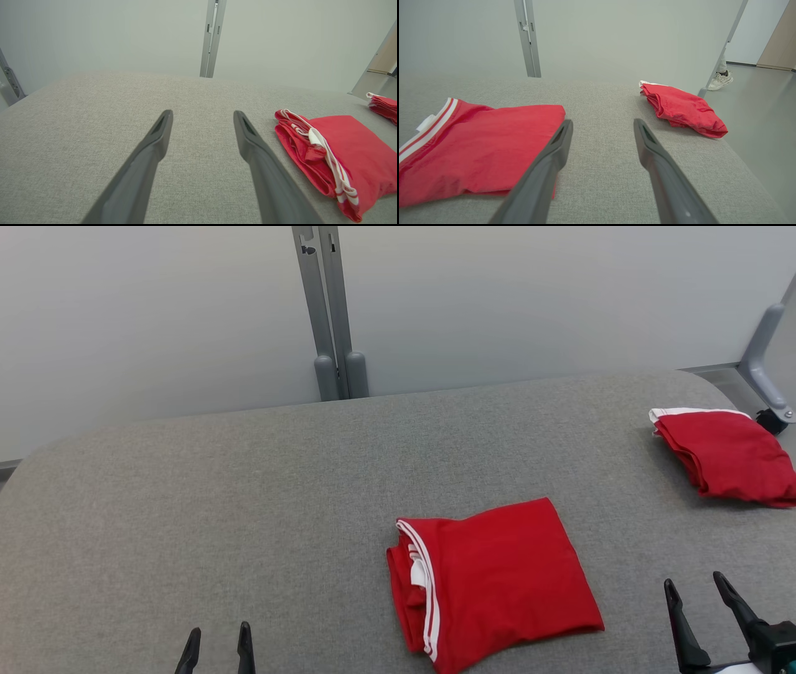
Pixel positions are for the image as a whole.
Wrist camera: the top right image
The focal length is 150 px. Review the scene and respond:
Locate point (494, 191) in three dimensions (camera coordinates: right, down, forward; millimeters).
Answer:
(-128, 99, 186)

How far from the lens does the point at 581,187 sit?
0.659 ft

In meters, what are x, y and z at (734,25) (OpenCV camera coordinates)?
(0.672, -0.422, 0.714)

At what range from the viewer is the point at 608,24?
71.1cm

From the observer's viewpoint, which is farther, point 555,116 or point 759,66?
point 759,66

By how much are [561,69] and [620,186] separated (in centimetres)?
73.5

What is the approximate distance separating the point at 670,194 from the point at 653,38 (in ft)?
2.727

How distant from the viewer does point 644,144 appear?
0.083 meters

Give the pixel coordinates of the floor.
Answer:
[755,109]

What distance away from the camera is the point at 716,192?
21.2cm

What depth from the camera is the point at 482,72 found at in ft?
2.675

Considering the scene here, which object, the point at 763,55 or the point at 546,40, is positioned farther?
the point at 763,55

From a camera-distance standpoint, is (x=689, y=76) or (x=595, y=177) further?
(x=689, y=76)

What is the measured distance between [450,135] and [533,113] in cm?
11.6

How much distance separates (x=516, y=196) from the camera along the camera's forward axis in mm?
58

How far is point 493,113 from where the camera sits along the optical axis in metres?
0.263

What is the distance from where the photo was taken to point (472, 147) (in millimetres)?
199

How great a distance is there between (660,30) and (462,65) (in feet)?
3.419
